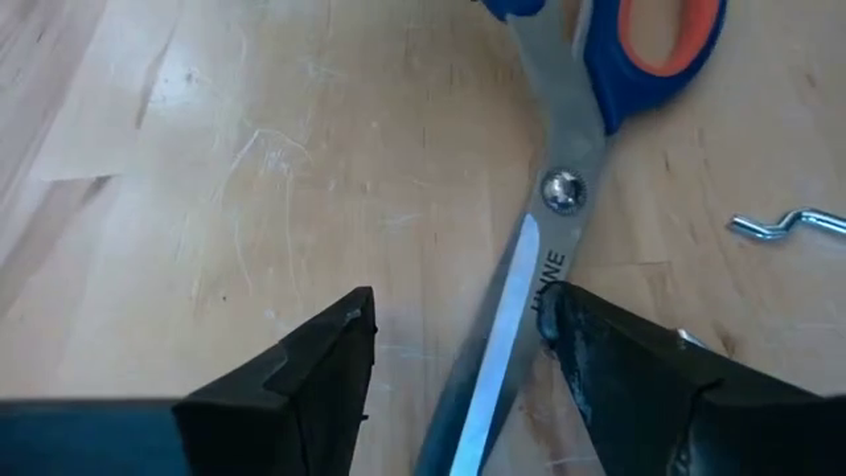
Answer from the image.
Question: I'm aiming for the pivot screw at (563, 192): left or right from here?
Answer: Right.

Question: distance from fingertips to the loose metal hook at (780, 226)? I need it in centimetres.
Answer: 7.5 cm.

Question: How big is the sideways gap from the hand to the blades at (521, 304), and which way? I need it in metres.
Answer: Right by 0.013 m.

